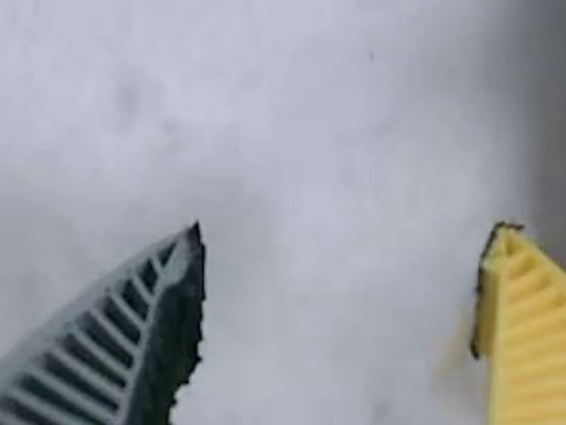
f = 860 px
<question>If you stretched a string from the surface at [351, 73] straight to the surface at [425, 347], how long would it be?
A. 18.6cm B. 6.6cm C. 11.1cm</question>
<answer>B</answer>
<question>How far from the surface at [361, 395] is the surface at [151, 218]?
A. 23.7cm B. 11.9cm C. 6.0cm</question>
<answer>C</answer>
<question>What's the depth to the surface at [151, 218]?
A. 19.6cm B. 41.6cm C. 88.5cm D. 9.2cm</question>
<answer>A</answer>
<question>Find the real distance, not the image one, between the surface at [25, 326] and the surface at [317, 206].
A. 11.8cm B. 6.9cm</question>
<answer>B</answer>
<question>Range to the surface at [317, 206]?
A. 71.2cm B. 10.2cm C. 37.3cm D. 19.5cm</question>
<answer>D</answer>
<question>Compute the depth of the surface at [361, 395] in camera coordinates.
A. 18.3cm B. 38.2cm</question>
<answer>A</answer>
